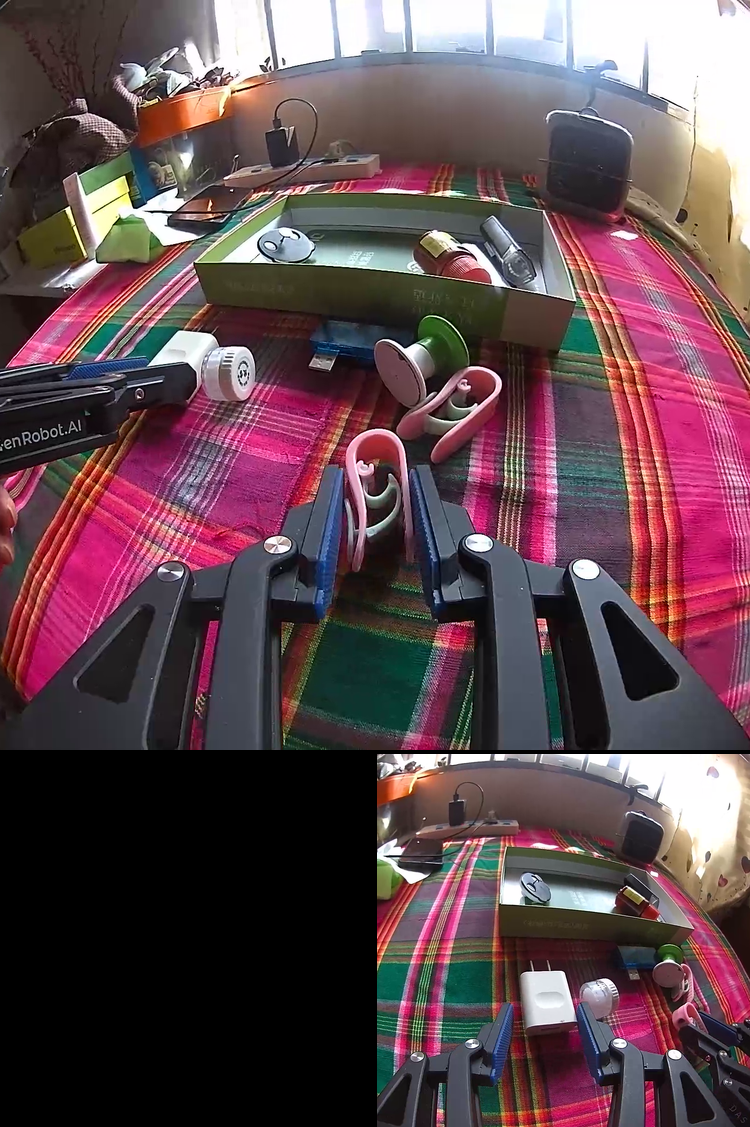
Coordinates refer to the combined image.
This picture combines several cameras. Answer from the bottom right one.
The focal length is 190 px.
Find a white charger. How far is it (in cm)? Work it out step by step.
Position in the image: (545, 1002)
Edges: (521, 1000), (570, 993)
Span in pixels = sqrt((570 - 521)^2 + (1000 - 993)^2) = 49 px
Real span: about 3.2 cm
Depth = focal length * real span / span in pixels = 190 * 3.2 / 49 = 12.4 cm
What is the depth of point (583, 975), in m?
0.158
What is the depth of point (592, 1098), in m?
0.097
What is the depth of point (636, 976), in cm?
15.3
